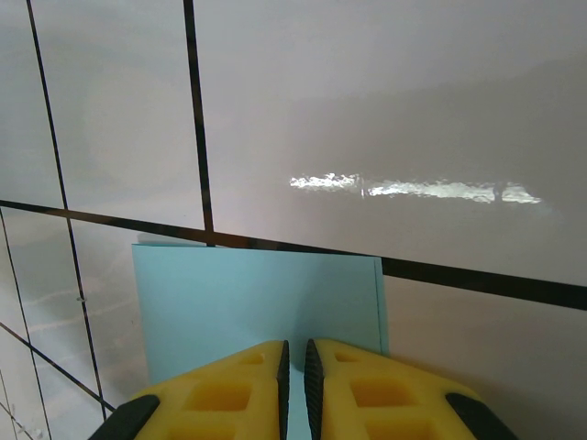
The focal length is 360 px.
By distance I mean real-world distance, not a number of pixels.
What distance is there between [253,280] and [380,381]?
4.4 centimetres

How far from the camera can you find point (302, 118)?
0.08m

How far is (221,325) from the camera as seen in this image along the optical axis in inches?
4.46

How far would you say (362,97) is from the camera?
0.07 meters

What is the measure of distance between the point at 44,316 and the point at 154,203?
0.15 metres

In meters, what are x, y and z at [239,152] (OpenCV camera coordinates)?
(-0.014, -0.019, 0.094)

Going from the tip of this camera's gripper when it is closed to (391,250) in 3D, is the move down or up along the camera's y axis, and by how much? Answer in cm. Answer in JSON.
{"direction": "up", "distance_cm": 2.9}

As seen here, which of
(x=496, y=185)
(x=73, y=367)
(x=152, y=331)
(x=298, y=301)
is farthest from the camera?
(x=73, y=367)

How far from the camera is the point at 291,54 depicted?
79 mm

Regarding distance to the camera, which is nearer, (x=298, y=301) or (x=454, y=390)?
(x=454, y=390)

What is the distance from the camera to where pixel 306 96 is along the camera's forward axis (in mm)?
79

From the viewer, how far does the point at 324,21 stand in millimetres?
73

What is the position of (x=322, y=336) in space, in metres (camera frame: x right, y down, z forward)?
(0.007, 0.028, 0.090)

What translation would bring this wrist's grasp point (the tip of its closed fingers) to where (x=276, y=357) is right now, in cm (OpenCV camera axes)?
(-0.6, -0.5, -1.4)

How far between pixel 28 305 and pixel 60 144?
13.3 centimetres

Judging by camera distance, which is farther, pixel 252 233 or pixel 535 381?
pixel 252 233

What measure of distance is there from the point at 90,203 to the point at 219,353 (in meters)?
0.09

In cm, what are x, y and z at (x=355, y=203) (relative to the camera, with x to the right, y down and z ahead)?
(1.3, -0.4, 7.7)

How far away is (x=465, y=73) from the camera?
6.0 cm

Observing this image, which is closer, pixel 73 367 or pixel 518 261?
pixel 518 261

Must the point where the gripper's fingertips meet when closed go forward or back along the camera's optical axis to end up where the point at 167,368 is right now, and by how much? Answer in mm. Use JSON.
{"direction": "forward", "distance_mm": 46}

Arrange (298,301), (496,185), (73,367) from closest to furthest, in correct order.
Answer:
(496,185)
(298,301)
(73,367)

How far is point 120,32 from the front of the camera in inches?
4.52

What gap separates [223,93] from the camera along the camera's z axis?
0.307 ft

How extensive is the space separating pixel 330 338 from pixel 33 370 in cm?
26.6

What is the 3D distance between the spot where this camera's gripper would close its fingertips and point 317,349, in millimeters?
15

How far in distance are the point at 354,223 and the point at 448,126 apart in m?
0.03
